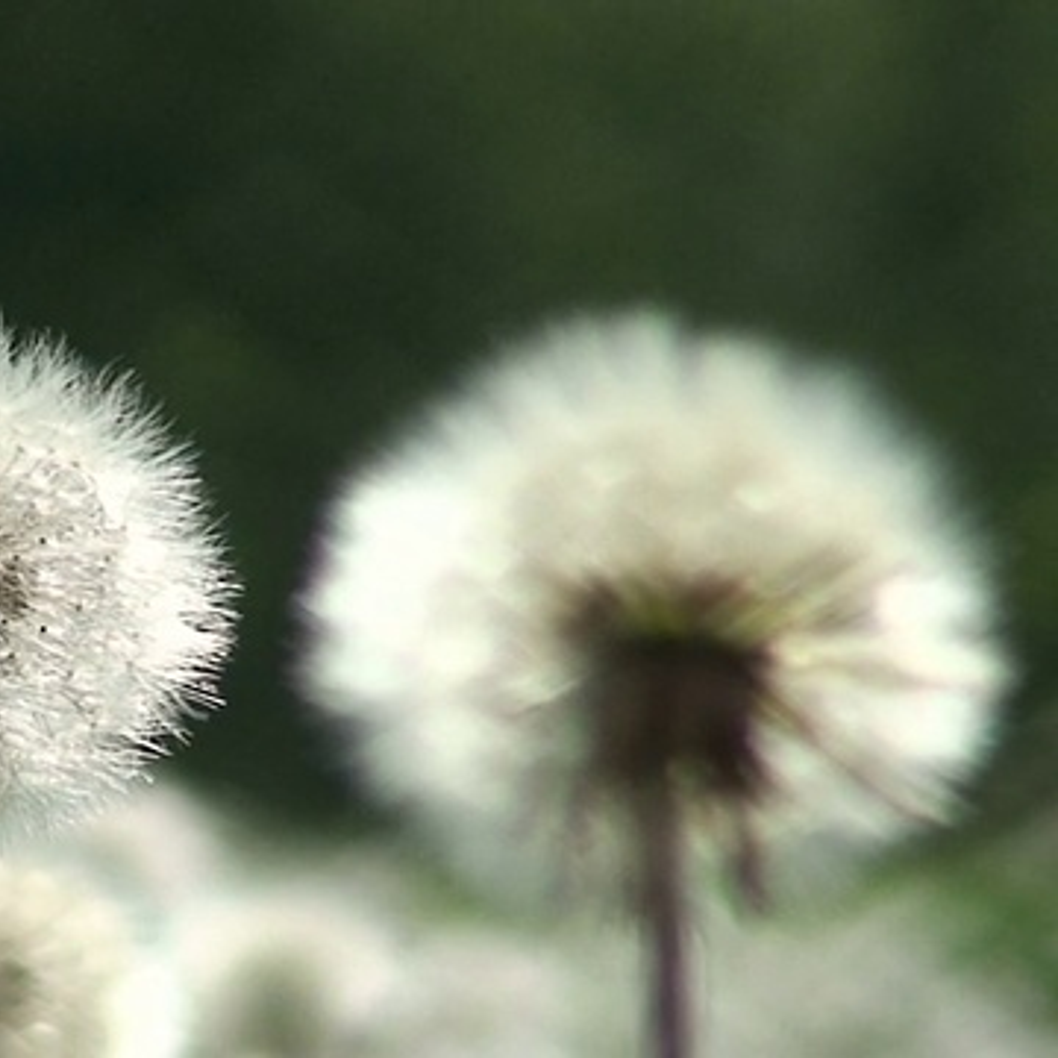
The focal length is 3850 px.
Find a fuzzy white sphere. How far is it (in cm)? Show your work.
Position in the image: (668, 556)
Opposite edges: (315, 574), (985, 598)
Size in the image = √((985 − 315)² + (598 − 574)²) = 670 px
Actual size ≈ 4.4 cm
Distance = focal length × actual size ÷ size in the image = 3850 × 4.4 ÷ 670 = 25.3 cm
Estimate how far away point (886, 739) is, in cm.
24.8
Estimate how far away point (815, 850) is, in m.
0.257
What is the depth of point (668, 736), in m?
0.232
